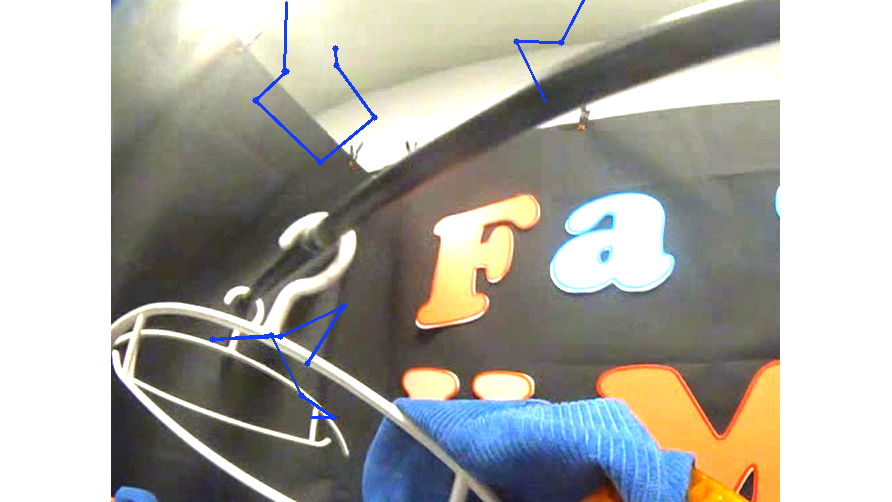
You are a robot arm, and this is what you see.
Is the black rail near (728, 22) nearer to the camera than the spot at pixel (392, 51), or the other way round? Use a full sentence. Looking at the spot at pixel (392, 51) and the black rail near (728, 22), what sits nearer the lens is the black rail near (728, 22).
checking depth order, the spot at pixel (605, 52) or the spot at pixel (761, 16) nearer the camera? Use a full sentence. Of the spot at pixel (605, 52) and the spot at pixel (761, 16), nearest the camera position is the spot at pixel (761, 16).
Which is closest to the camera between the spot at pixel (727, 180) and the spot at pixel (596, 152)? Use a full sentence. Comparing how far the spot at pixel (727, 180) and the spot at pixel (596, 152) are from the camera, the nearer is the spot at pixel (727, 180).
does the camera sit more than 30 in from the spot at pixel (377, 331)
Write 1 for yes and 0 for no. 1
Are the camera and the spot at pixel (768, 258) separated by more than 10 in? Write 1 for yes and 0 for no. 1
